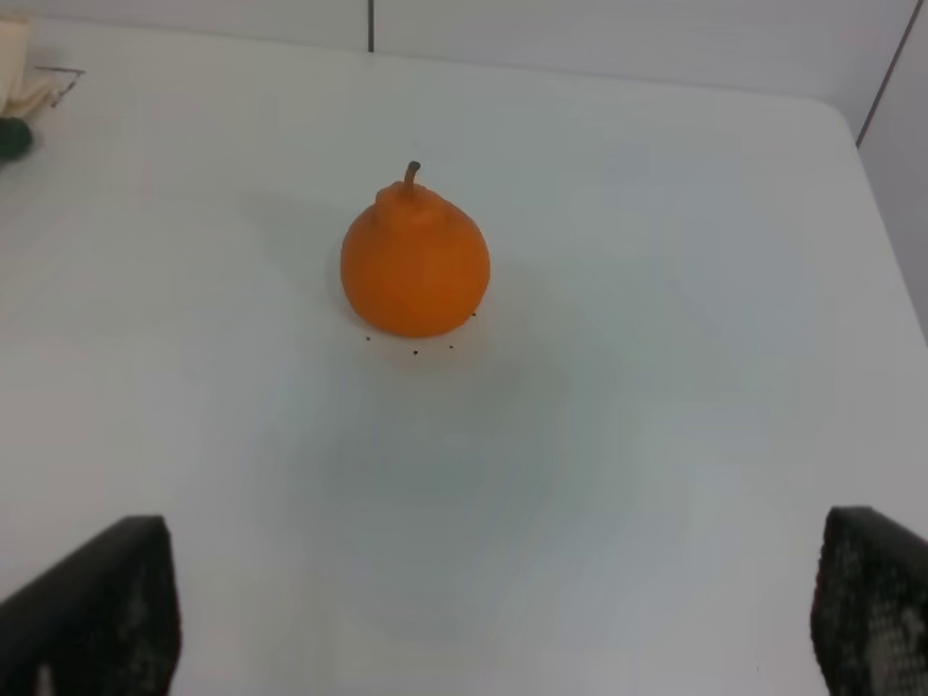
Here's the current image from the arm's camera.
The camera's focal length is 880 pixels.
Still short of the orange at pixel x=416, y=266 after the jaws advance 74 cm straight ahead? (yes/no) -> No.
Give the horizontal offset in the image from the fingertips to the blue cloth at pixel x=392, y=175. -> I can't tell, because I don't see any blue cloth.
